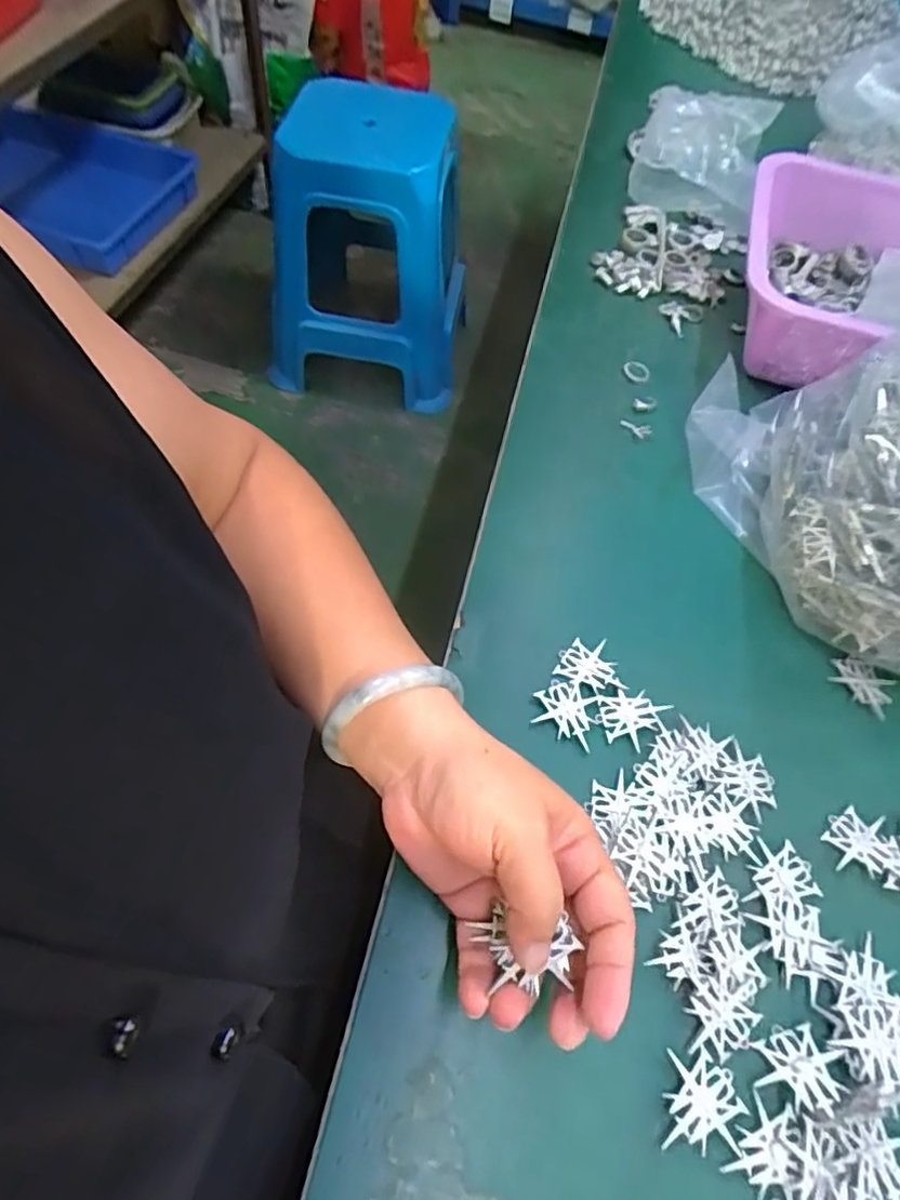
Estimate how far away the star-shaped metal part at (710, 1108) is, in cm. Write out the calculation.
Opposite edges: (704, 1048), (704, 1156)
Actual size ≈ 4.5 cm
Size in pixels = 1156 - 1048 = 108 px
Focal length ≈ 660 px
Depth = focal length * actual size / size in pixels = 660 * 4.5 / 108 = 27.5 cm
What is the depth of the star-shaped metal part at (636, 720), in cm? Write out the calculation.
Opposite edges: (598, 709), (669, 709)
Actual size ≈ 3.9 cm
Size in pixels = 669 - 598 = 71 px
Depth = focal length * actual size / size in pixels = 660 * 3.9 / 71 = 36.3 cm
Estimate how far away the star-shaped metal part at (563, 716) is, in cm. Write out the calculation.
Opposite edges: (535, 692), (588, 752)
Actual size ≈ 4.4 cm
Size in pixels = sqrt((588 - 535)^2 + (752 - 692)^2) = 80 px
Depth = focal length * actual size / size in pixels = 660 * 4.4 / 80 = 36.3 cm
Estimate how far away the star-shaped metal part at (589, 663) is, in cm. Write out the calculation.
Opposite edges: (552, 675), (618, 675)
Actual size ≈ 3.8 cm
Size in pixels = 618 - 552 = 66 px
Depth = focal length * actual size / size in pixels = 660 * 3.8 / 66 = 38.0 cm
